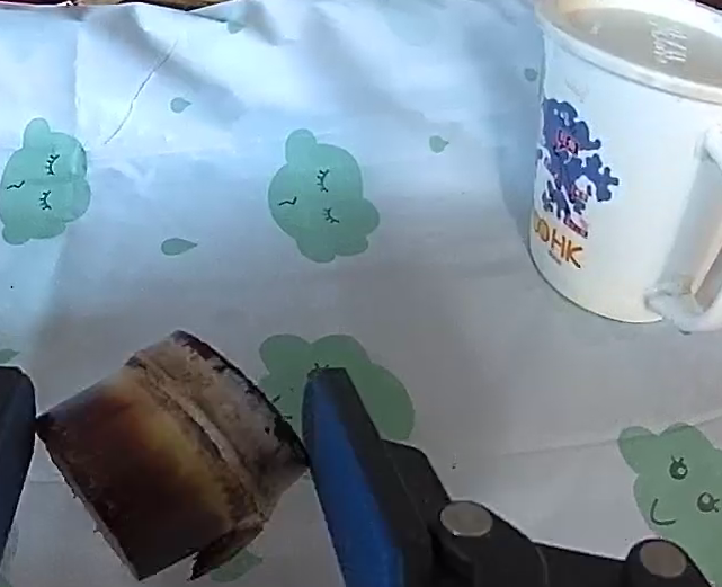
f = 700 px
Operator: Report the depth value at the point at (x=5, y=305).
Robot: About 22.3 cm
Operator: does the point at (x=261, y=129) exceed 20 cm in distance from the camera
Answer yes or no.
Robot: Yes
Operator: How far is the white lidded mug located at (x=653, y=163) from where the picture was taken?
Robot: About 19.7 cm
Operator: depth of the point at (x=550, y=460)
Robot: About 19.4 cm
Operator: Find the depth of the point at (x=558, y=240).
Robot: About 24.2 cm
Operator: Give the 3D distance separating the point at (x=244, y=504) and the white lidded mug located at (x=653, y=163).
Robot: About 15.7 cm
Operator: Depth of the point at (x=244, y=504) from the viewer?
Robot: About 10.9 cm
